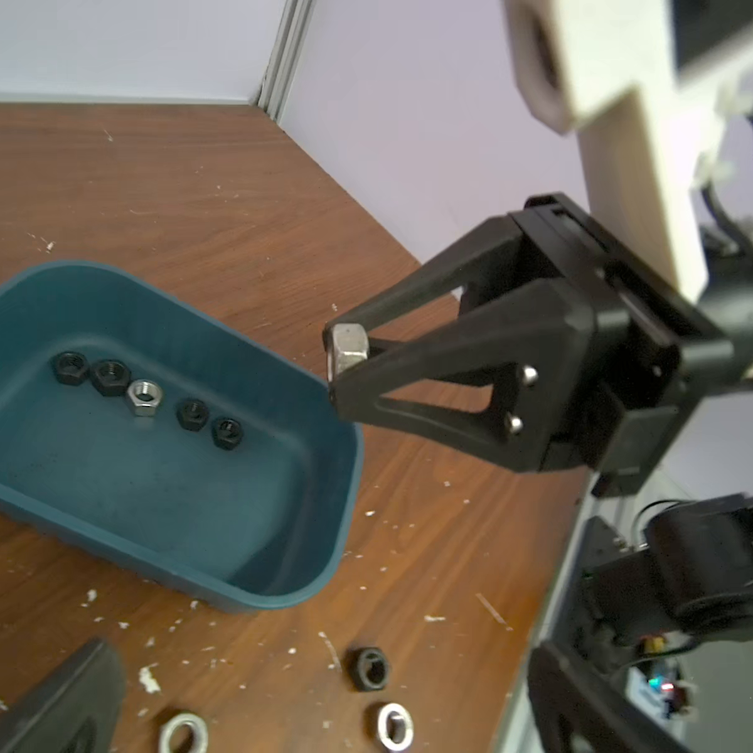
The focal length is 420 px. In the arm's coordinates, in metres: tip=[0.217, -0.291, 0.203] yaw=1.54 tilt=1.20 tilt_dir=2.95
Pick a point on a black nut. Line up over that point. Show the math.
Black nut: pixel (69, 364)
Where the gripper would land: (188, 729)
Gap right in the picture ≈ -0.126 m
Gap up in the picture ≈ 0.199 m
Picture right, in the arm's axes = (cos(yaw), sin(yaw)) = (cos(1.54), sin(1.54)) = (0.031, 1.000)
Picture up, in the arm's axes = (-sin(yaw), cos(yaw)) = (-1.000, 0.031)
Move = gap right * picture right + gap up * picture up = -0.126 * (0.031, 1.000) + 0.199 * (-1.000, 0.031) = (-0.203, -0.120) m
New position = tip + move = (0.217, -0.291) + (-0.203, -0.120) = (0.014, -0.411) m
Length of the move = sqrt((-0.203)^2 + (-0.120)^2) = 0.236 m
Lined up to begin with (within 0.02 m)? 0.236 >= 0.02, so no
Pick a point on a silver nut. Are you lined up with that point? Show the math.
Silver nut: pixel (144, 396)
Where the gripper would land: (188, 729)
Gap right in the picture ≈ -0.072 m
Gap up in the picture ≈ 0.192 m
Picture right, in the arm's axes = (cos(yaw), sin(yaw)) = (cos(1.54), sin(1.54)) = (0.031, 1.000)
Picture up, in the arm's axes = (-sin(yaw), cos(yaw)) = (-1.000, 0.031)
Move = gap right * picture right + gap up * picture up = -0.072 * (0.031, 1.000) + 0.192 * (-1.000, 0.031) = (-0.194, -0.066) m
New position = tip + move = (0.217, -0.291) + (-0.194, -0.066) = (0.023, -0.357) m
Length of the move = sqrt((-0.194)^2 + (-0.066)^2) = 0.205 m
Lined up (within 0.02 m)? 0.205 >= 0.02, so no
